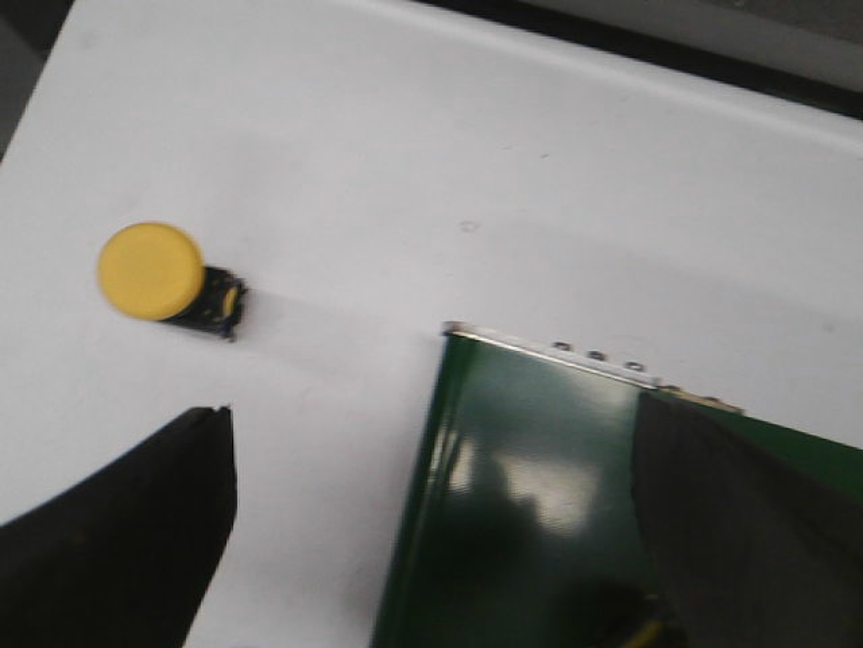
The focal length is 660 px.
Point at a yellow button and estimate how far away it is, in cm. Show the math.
Location: (151, 262)
Edge pixels: (97, 271), (204, 271)
Size in the image = 204 - 97 = 107 px
Actual size ≈ 3.8 cm
Depth = focal length × actual size / size in the image = 660 × 3.8 / 107 = 23.4 cm
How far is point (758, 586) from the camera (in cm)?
7.7
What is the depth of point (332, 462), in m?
0.30
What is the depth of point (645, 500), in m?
0.11
